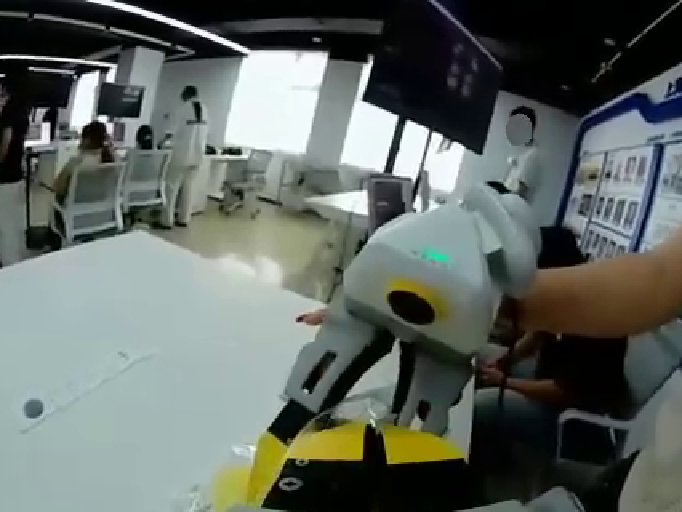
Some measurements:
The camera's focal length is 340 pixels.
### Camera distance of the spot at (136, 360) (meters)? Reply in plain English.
Depth: 0.51 metres.

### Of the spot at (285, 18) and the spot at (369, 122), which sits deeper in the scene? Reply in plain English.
Looks like the spot at (369, 122).

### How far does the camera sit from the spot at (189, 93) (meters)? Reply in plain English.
2.93 metres, roughly.

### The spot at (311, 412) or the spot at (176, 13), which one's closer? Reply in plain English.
The nearer one is the spot at (311, 412).

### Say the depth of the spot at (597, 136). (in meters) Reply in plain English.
About 2.88 metres from the camera.

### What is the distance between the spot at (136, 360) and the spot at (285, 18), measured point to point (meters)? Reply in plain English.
Roughly 4.83 metres.

